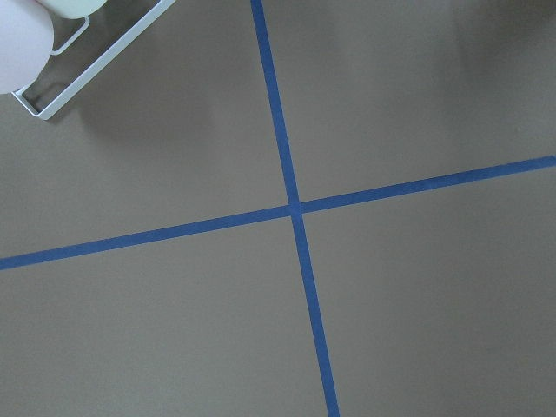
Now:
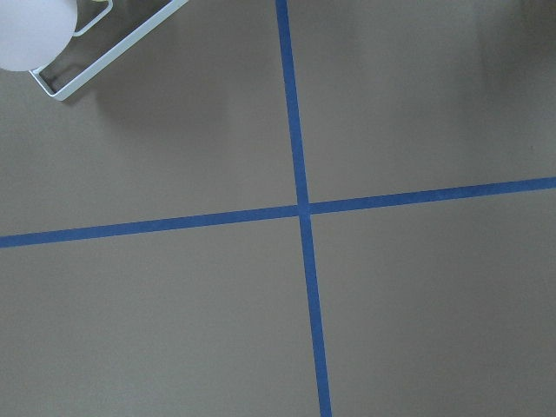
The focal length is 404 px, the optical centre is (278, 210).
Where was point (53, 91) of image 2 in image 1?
[37, 111]
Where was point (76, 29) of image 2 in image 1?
[55, 48]
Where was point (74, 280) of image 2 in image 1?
[72, 297]
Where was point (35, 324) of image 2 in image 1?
[37, 344]
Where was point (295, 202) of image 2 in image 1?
[287, 203]
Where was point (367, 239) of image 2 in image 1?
[361, 233]
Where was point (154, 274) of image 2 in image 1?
[151, 285]
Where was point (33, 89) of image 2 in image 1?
[17, 111]
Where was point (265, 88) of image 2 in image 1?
[247, 91]
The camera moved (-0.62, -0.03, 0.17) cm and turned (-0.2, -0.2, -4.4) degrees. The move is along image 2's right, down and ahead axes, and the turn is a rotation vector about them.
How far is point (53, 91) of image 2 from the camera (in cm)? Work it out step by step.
In image 1: (37, 111)
Lens distortion: small
Without the rotation = (37, 111) rotated by (0.2, 0.2, 4.4) degrees = (47, 92)
Parallax in x = 47 - 53 = -6 px, too small to triangulate
Depth ≈ 35.4 cm
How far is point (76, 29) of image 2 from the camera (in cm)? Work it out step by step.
In image 1: (55, 48)
Lens distortion: small
Without the rotation = (55, 48) rotated by (0.2, 0.2, 4.4) degrees = (70, 30)
Parallax in x = 70 - 76 = -6 px, too small to triangulate
Depth ≈ 35.3 cm
